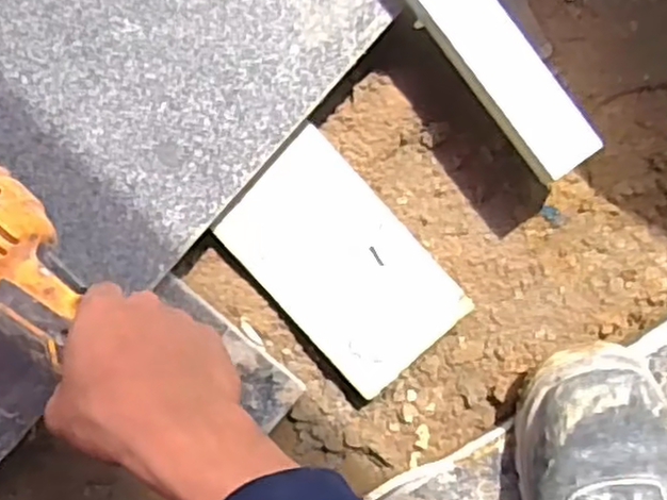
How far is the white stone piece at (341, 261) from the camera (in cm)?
54.4
